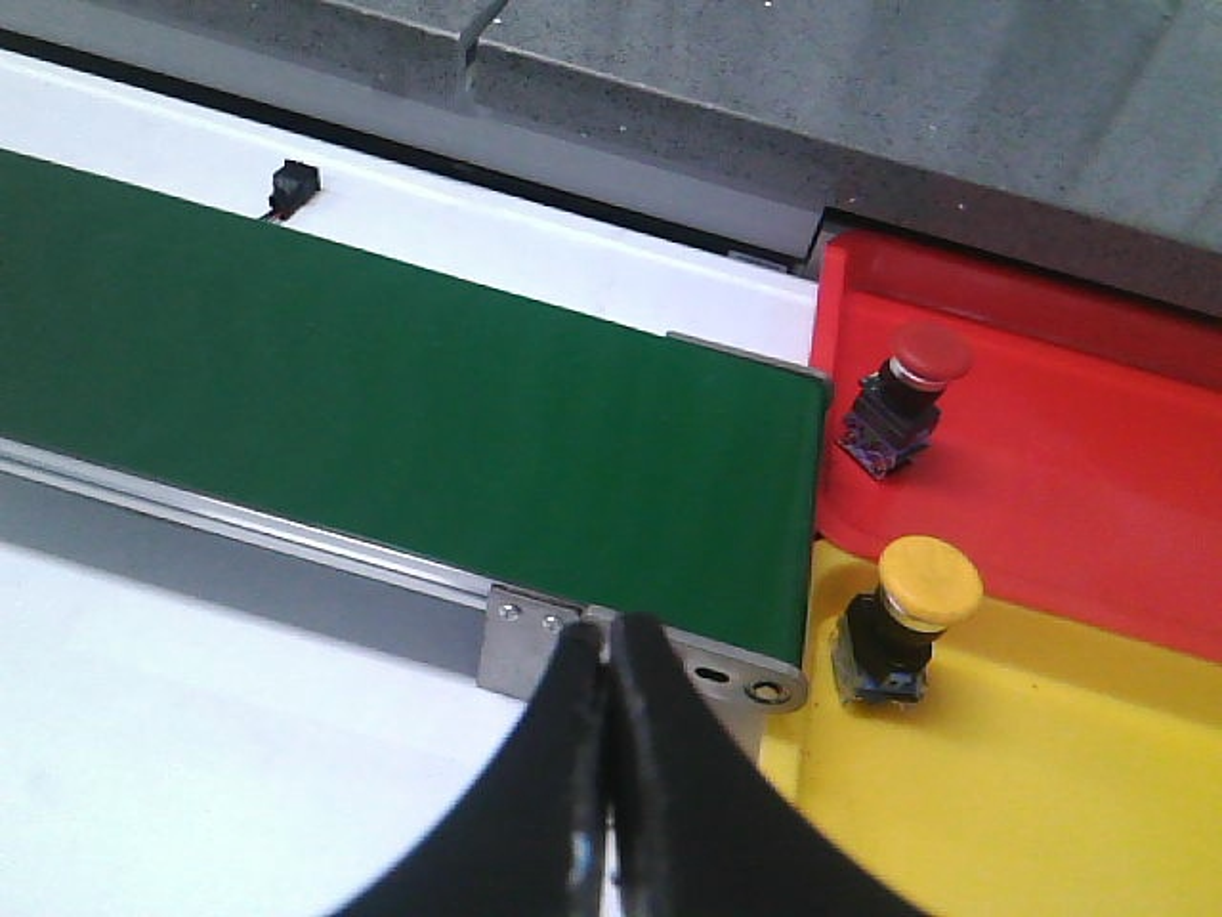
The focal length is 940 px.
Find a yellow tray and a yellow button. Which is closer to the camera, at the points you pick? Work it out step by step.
Yellow tray: pixel (1051, 784), depth: about 37.8 cm
Yellow button: pixel (936, 587), depth: about 34.1 cm
Depths: 34.1 < 37.8
Closer to the camera: yellow button
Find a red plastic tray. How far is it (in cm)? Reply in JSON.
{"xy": [1072, 467], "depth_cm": 50.6}
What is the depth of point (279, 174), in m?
0.559
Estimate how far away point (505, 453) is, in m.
0.362
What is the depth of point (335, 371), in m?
0.375
